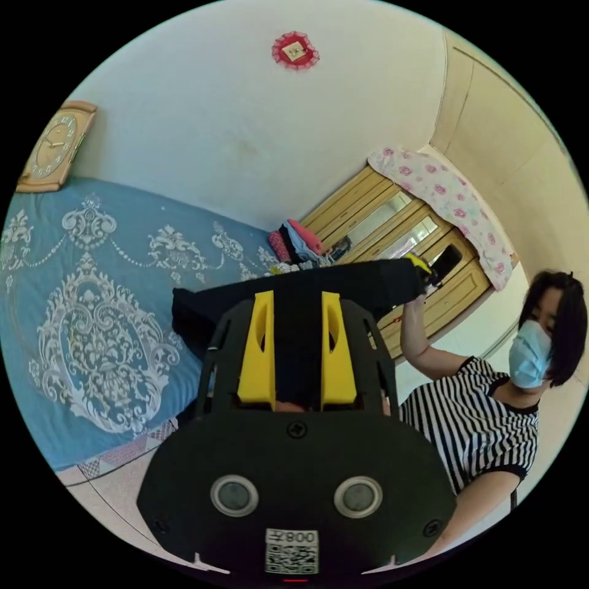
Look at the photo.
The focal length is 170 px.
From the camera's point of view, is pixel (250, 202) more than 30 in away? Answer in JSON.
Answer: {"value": true}
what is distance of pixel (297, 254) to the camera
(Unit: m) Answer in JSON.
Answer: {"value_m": 1.442}
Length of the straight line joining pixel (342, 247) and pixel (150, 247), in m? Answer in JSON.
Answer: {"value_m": 1.698}
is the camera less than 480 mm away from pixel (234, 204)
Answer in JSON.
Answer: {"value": false}
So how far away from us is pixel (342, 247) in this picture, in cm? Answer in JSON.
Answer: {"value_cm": 177.8}
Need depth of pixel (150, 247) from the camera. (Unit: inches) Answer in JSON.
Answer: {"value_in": 20.3}
